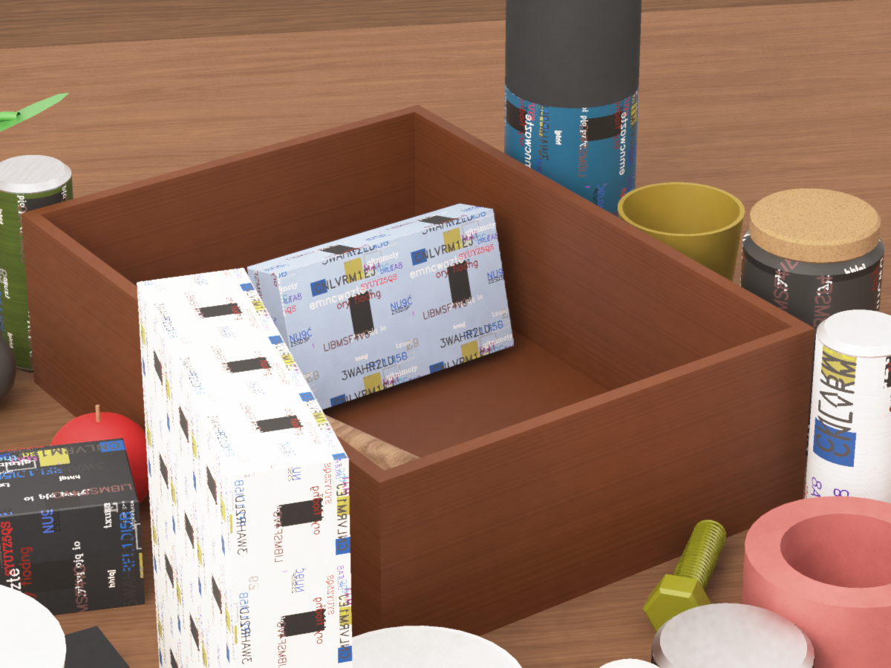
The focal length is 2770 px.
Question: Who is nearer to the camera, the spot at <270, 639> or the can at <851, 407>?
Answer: spot at <270, 639>

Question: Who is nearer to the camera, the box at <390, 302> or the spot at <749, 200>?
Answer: box at <390, 302>

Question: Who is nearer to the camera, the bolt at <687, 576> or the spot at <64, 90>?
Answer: bolt at <687, 576>

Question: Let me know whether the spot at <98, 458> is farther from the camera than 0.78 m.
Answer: Yes.

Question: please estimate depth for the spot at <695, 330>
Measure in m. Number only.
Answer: 1.67

